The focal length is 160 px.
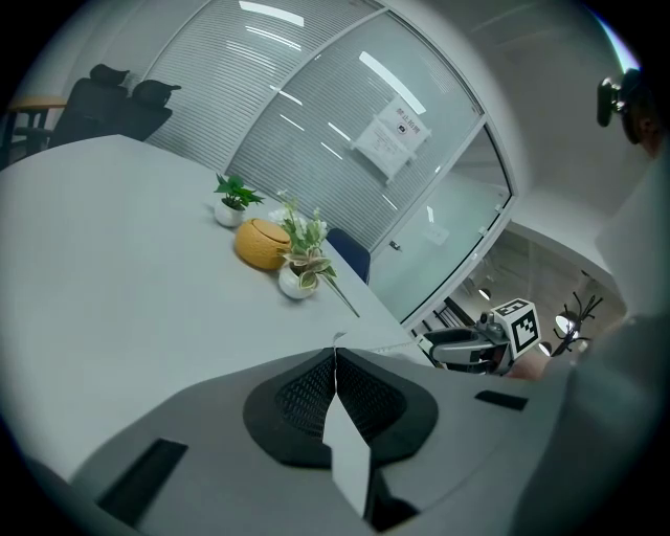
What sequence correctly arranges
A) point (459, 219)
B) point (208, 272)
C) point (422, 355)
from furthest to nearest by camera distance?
point (459, 219)
point (422, 355)
point (208, 272)

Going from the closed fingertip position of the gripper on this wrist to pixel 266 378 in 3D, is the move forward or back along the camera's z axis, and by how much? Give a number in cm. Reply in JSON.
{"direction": "back", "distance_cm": 5.0}

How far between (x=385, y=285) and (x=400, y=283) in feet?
0.654

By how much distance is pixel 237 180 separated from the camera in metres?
0.267

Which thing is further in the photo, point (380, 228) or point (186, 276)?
point (380, 228)

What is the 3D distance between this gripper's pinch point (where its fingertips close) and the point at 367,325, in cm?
25.5

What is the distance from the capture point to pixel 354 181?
89.0 cm

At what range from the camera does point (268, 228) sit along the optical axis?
25.5cm

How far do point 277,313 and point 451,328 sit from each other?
328 millimetres

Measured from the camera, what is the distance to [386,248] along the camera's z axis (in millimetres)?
2113

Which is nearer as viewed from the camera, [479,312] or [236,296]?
[236,296]

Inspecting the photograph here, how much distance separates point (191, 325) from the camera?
115 millimetres

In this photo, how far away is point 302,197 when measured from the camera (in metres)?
0.890

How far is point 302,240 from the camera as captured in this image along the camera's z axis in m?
0.362

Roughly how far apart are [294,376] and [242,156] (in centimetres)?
108.2

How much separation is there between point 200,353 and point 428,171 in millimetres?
1358

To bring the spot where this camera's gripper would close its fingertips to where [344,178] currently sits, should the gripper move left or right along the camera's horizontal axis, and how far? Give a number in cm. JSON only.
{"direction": "right", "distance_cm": 5.6}

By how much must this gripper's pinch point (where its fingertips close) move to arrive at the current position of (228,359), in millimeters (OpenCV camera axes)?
(-105, 28, 8)

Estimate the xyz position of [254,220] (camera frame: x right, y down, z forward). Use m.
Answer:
(-0.136, -0.086, 0.248)

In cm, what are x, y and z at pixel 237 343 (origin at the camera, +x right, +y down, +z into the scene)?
(-9.7, 7.4, 13.6)

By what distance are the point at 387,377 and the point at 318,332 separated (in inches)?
6.97

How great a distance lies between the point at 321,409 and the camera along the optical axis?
0.259 feet

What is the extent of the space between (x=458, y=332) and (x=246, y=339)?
0.349 meters

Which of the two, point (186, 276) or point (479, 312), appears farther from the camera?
point (479, 312)

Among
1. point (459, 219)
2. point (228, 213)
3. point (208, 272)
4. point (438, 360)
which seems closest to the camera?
point (208, 272)

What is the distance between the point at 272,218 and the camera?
0.315 m

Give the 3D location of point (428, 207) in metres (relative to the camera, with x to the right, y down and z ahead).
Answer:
(1.222, -0.816, 1.795)
